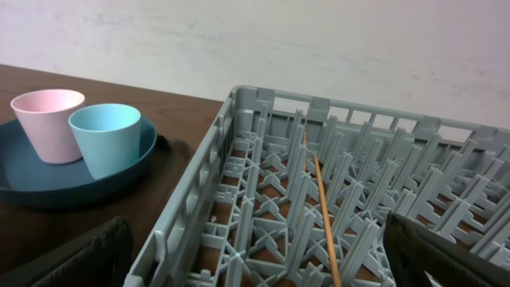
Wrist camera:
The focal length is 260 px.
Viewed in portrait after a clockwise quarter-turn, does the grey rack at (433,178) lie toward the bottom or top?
bottom
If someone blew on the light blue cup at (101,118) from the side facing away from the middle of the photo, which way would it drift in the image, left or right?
right
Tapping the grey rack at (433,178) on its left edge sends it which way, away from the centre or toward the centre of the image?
away from the centre
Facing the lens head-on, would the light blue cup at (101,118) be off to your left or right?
right
